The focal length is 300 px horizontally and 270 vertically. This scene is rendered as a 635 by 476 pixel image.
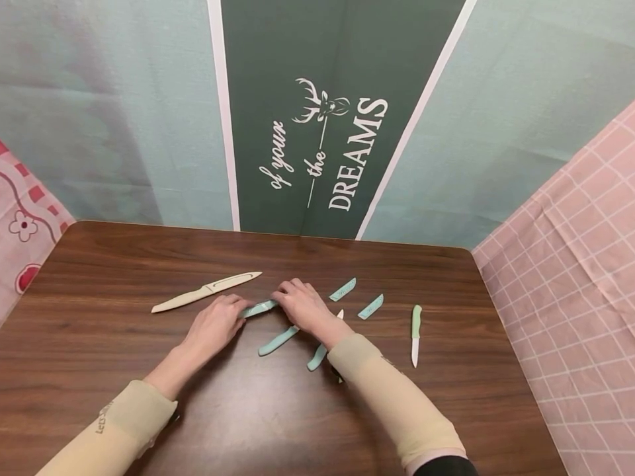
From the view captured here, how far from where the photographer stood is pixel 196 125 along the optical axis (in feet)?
1.693

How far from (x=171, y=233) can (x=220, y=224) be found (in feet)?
0.375

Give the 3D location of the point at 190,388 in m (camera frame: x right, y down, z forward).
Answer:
(-0.218, 0.287, 0.536)

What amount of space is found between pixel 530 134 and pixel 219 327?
0.661m

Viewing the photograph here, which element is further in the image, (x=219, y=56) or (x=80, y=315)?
(x=80, y=315)

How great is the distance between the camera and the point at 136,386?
1.348 feet

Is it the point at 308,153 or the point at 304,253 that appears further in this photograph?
the point at 304,253

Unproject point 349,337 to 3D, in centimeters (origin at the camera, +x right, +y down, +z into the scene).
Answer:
(5.3, 18.1, 49.7)

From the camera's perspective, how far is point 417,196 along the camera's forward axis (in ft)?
2.243

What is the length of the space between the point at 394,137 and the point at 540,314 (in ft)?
1.695

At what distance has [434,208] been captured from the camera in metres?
0.727

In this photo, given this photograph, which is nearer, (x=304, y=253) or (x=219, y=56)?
(x=219, y=56)

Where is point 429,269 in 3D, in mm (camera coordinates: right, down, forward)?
(291, 91, 774)

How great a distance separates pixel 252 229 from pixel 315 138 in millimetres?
333

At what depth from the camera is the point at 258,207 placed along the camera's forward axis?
0.700 m

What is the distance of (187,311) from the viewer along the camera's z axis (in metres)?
0.608

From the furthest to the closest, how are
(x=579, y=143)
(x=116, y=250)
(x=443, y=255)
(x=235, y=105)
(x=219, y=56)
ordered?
(x=443, y=255)
(x=116, y=250)
(x=579, y=143)
(x=235, y=105)
(x=219, y=56)

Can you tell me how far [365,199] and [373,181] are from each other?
5.9 cm

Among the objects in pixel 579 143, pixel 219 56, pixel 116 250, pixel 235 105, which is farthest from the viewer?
pixel 116 250

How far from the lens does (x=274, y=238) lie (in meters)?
0.776

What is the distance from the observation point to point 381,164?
59.7cm

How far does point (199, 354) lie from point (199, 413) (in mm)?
138

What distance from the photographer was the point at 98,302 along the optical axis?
23.65 inches
